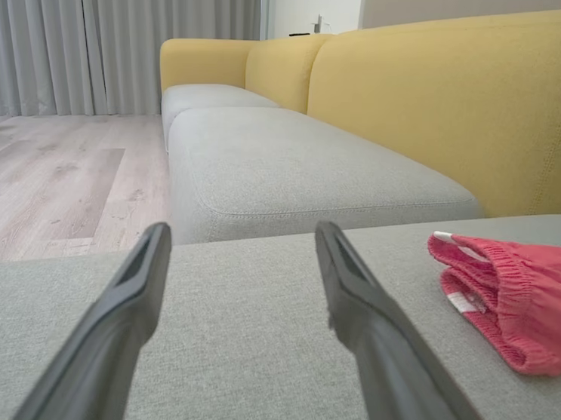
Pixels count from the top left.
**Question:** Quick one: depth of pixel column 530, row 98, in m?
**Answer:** Roughly 0.691 meters.

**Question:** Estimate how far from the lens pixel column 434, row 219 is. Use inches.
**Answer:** Roughly 27.1 inches.

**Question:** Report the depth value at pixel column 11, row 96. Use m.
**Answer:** Roughly 2.964 meters.

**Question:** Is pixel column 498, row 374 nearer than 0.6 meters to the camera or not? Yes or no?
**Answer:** Yes.

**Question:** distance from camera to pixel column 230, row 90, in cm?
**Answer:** Roughly 220.7 centimeters.

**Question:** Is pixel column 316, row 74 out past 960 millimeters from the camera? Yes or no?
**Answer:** Yes.

